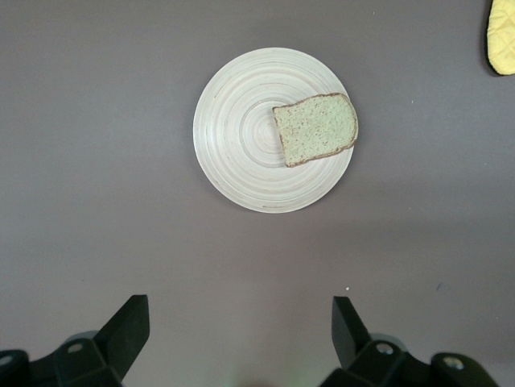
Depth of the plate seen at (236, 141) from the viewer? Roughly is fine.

The depth of the plate seen at (236, 141) is 61 cm.

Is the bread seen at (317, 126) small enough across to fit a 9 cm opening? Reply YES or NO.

NO

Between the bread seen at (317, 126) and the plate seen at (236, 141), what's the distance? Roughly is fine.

The distance from the bread seen at (317, 126) to the plate seen at (236, 141) is 16 cm.

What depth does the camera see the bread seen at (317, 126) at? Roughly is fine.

Measured from the camera, the bread seen at (317, 126) is 57 cm away.

